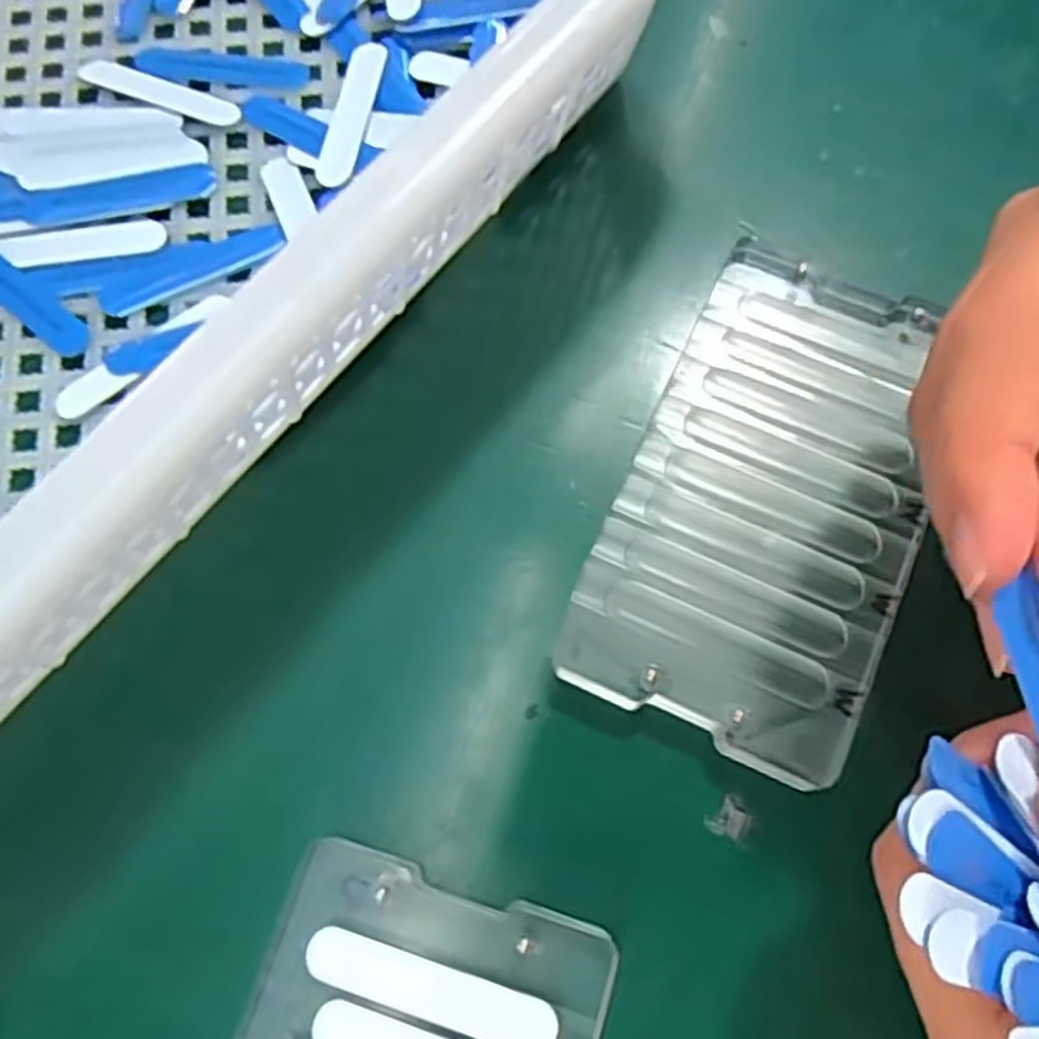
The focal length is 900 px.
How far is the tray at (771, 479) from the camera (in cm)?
21.6
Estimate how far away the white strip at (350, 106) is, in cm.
25.2
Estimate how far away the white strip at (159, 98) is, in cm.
25.8
